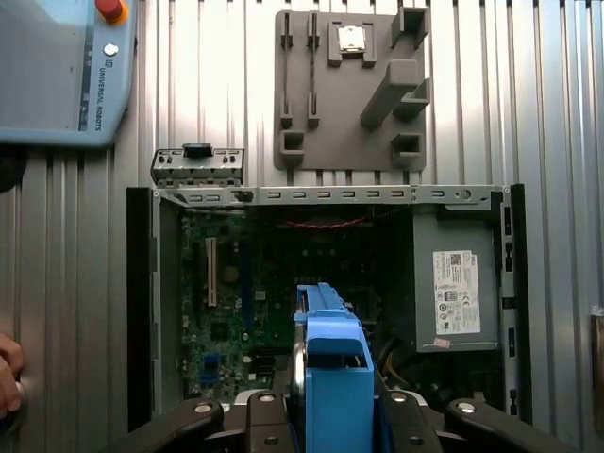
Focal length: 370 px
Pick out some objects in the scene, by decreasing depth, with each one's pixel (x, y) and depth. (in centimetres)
- silver CPU chip: [351, 38]; 49.8 cm
- green motherboard: [243, 270]; 47.6 cm
- metal bracket with black latch: [192, 164]; 36.6 cm

